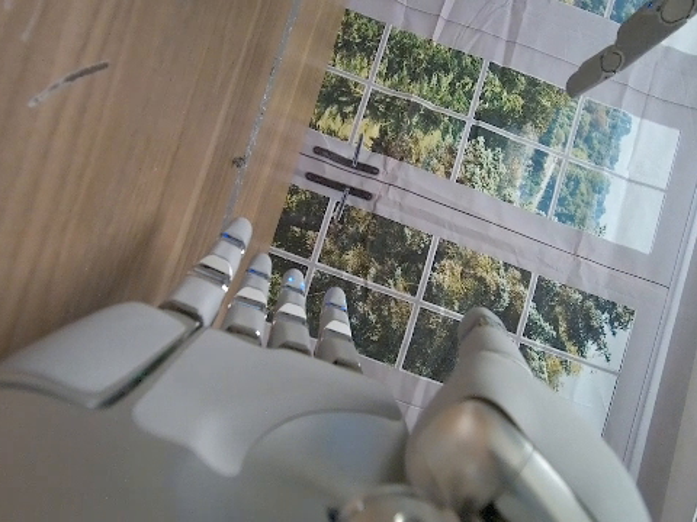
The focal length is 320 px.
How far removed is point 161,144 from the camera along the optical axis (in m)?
0.178

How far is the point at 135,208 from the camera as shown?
0.560 feet

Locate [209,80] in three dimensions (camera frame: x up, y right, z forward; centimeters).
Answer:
(10.7, -8.9, 20.9)

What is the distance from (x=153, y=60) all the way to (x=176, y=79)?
22mm

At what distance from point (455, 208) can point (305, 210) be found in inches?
10.74

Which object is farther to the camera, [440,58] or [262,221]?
[440,58]

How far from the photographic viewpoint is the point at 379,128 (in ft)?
1.973

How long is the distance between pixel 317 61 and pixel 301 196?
0.196 metres

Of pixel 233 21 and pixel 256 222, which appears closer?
pixel 233 21

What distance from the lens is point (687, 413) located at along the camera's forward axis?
59.6 cm

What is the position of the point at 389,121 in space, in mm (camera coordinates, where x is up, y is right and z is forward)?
(238, 76, 604)

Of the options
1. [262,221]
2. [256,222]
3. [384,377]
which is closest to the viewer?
[256,222]

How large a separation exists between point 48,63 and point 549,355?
0.712m

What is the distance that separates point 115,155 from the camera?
0.479 ft

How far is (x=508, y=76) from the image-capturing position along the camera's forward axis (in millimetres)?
627

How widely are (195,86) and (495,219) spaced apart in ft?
1.796

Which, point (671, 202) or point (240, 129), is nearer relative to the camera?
point (240, 129)

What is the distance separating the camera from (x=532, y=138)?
0.621 metres

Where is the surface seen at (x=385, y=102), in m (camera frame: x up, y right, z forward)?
(0.271, 0.068, 0.607)

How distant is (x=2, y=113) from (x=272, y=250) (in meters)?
0.477

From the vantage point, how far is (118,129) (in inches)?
5.64

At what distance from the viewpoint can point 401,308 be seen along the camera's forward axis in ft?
1.895

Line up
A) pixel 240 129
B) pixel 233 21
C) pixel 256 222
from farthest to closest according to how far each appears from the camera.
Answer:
pixel 256 222
pixel 240 129
pixel 233 21
